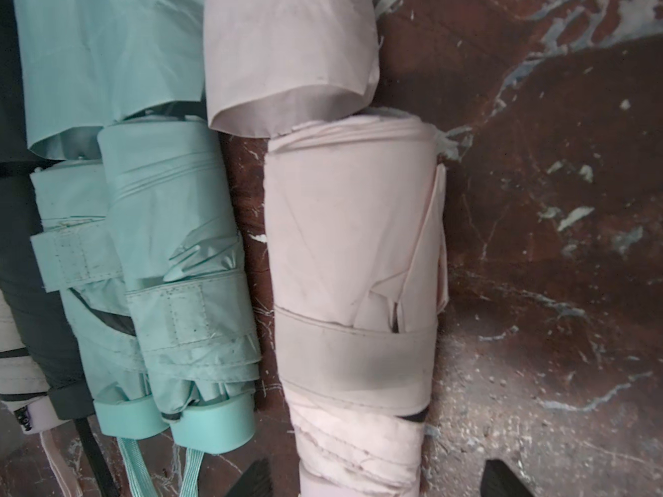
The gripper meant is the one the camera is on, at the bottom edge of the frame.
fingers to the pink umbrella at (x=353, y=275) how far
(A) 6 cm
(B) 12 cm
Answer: A
